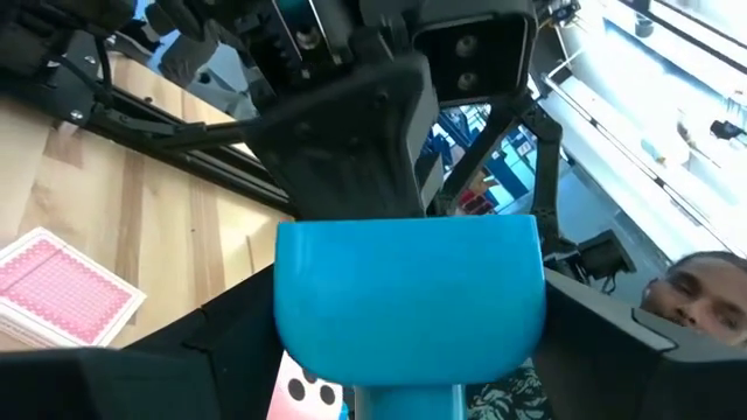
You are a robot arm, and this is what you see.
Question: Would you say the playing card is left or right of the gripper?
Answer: left

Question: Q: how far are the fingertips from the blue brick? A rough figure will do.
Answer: about 3 centimeters

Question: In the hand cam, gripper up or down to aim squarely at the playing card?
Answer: down

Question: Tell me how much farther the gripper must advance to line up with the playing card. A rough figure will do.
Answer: about 14 centimeters

